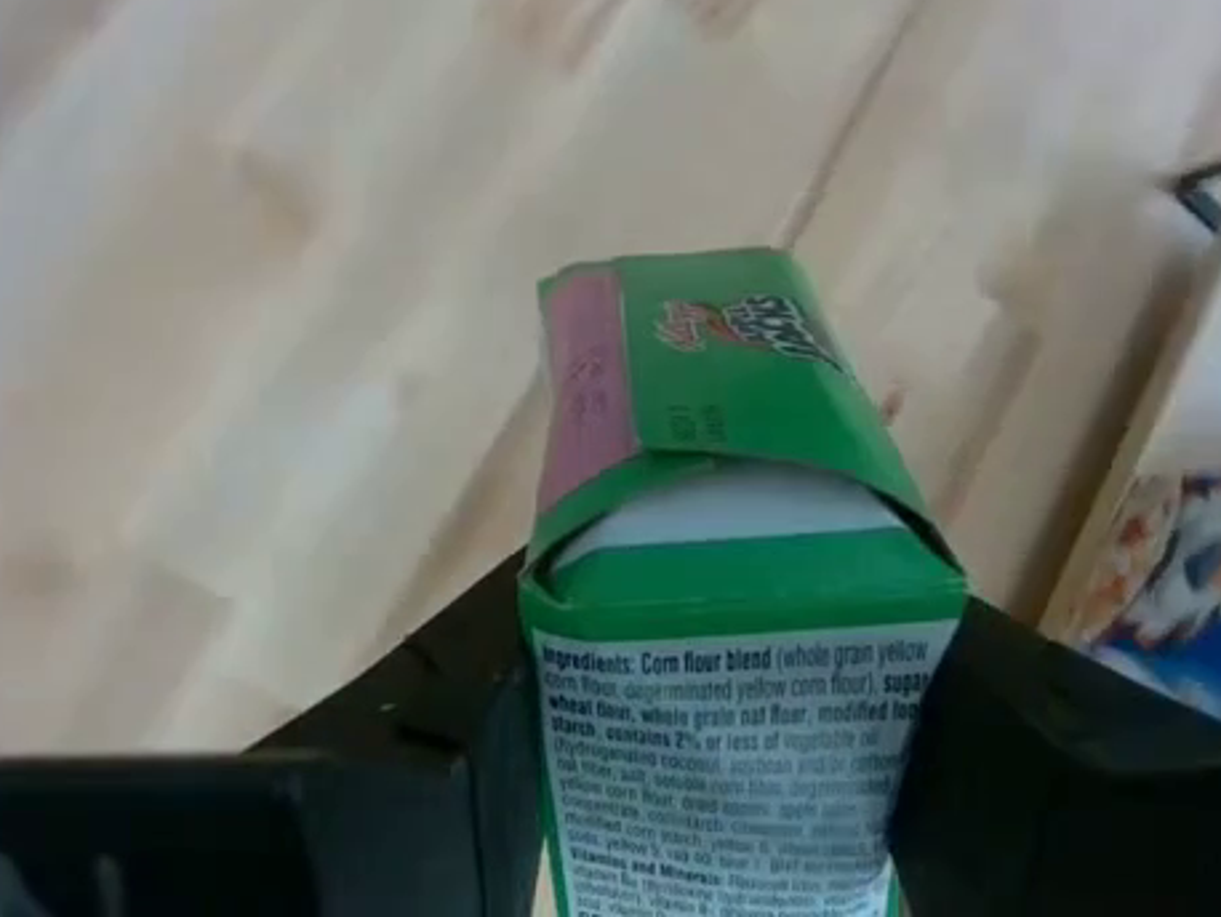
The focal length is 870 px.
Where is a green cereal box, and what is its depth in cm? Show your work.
Pixel: (739, 595)
Opposite edges: (521, 583), (963, 583)
Size in pixels = 963 - 521 = 442 px
True size ≈ 3.7 cm
Distance = focal length * true size / size in pixels = 870 * 3.7 / 442 = 7.3 cm
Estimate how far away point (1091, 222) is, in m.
0.372
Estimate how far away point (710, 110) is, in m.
0.325
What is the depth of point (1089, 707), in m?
0.064
